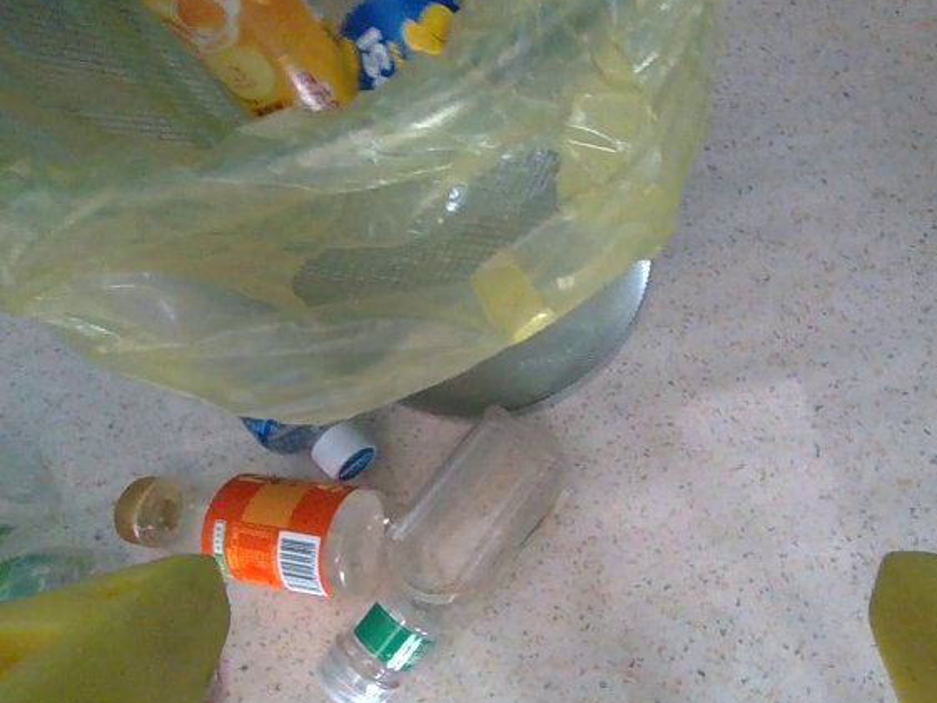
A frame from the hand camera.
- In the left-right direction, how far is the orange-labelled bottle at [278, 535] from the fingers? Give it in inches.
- left 5.2 inches
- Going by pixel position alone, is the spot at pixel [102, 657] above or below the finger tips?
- below
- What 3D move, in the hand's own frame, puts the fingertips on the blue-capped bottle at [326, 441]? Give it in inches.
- left 4.7 inches, then down 5.3 inches, then forward 9.0 inches
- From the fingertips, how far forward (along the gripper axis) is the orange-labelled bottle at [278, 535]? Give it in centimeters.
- 18.3 centimeters
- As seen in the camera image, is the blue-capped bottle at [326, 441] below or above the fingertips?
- above
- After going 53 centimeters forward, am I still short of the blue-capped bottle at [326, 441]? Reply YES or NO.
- NO
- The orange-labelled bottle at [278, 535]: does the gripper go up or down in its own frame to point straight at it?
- down
